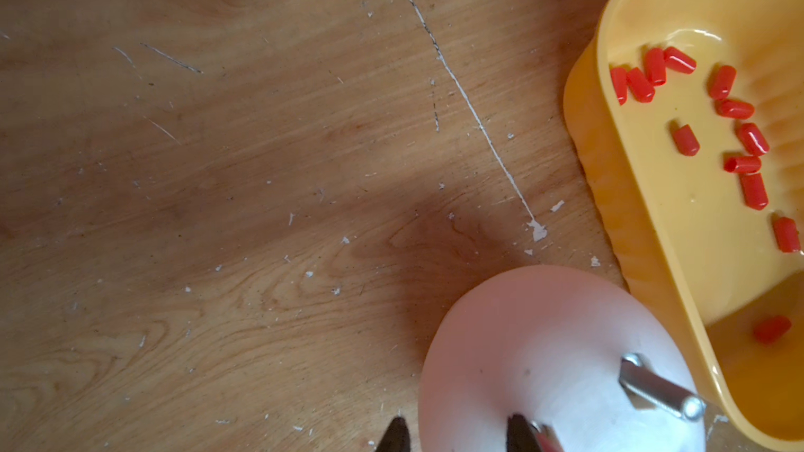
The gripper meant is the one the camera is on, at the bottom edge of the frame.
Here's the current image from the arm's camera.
The gap from the gripper tips to the yellow tray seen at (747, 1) is around 0.294 m.
